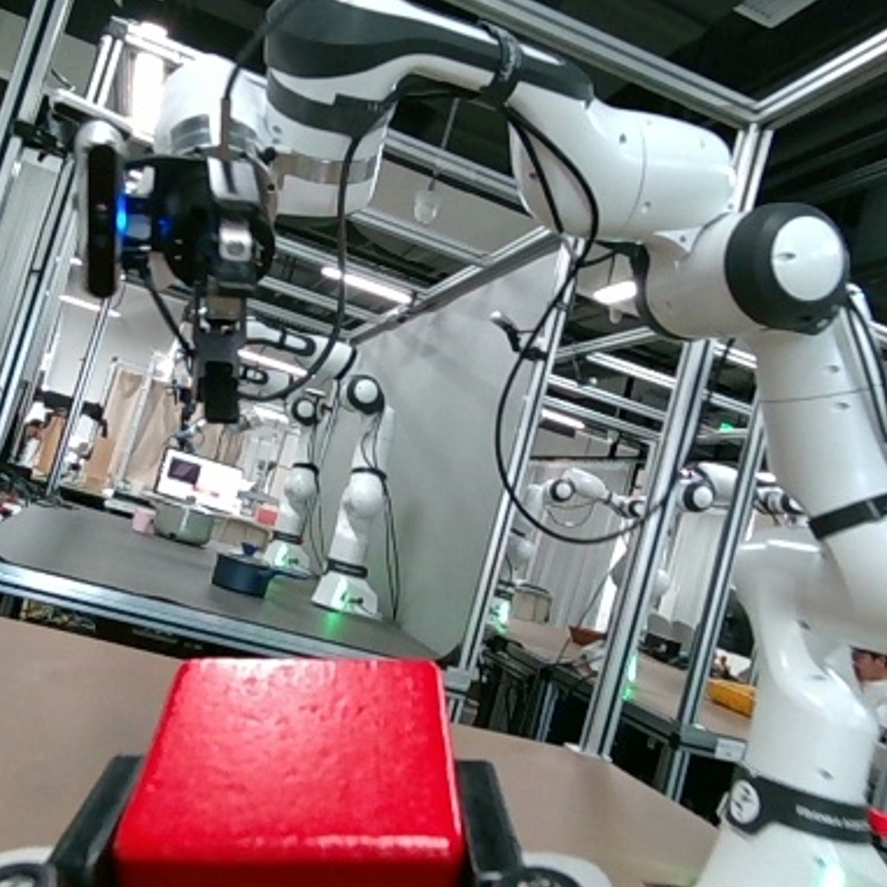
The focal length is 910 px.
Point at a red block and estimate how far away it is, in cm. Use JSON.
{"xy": [289, 839], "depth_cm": 12.6}
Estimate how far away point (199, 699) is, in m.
0.15
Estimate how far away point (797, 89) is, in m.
1.62
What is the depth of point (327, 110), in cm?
74.5
